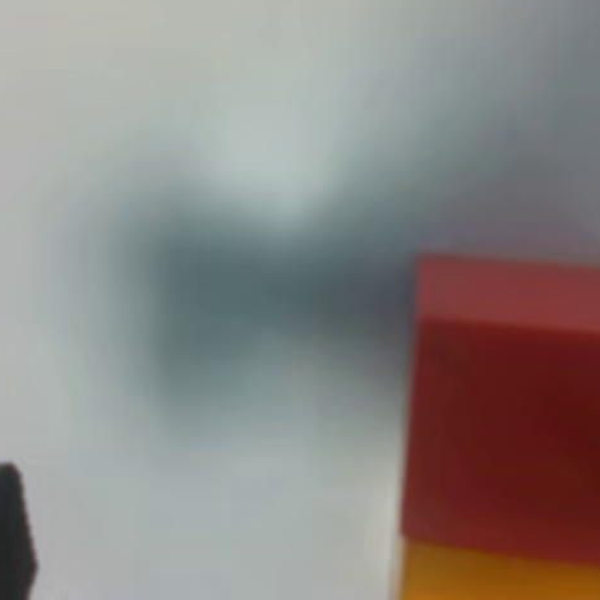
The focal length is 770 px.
Q1. To point the jaws dead-on at the orange block located at 517,577, how much should they move horizontally and vertically in the end effector's frame? Report lengths in cm. Answer in JSON. Use signs: + is left and down.
A1. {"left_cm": -3.0, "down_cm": 1.8}

Q2. Find the depth of the orange block located at 517,577. Report lengths in cm. Answer in JSON.
A2. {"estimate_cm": 12.9}

